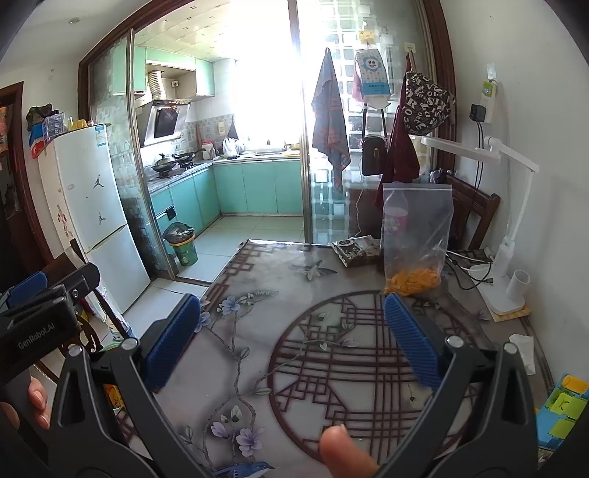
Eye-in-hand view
Q1. I want the one farther from the camera, the surface at (332, 210) or the surface at (312, 36).
(a) the surface at (312, 36)
(b) the surface at (332, 210)
A1. (b) the surface at (332, 210)

Q2. Distance of the surface at (200, 364) from the lens?
(a) 0.36 m
(b) 0.68 m
(c) 0.11 m
(d) 0.20 m
A2. (a) 0.36 m

Q3. Compare the depth of the surface at (250, 325) and the surface at (196, 184); which is closer to the camera?
(a) the surface at (250, 325)
(b) the surface at (196, 184)
A3. (a) the surface at (250, 325)

Q4. Camera distance of the surface at (196, 207)?
(a) 2.50 m
(b) 1.76 m
A4. (a) 2.50 m

Q5. Quick one: depth of the surface at (130, 155)?
(a) 2.37 m
(b) 1.34 m
A5. (b) 1.34 m

Q6. Tell me how far it is between the surface at (196, 207) and the surface at (332, 210).
(a) 1.12 m
(b) 0.68 m
(c) 0.41 m
(d) 1.85 m
A6. (d) 1.85 m

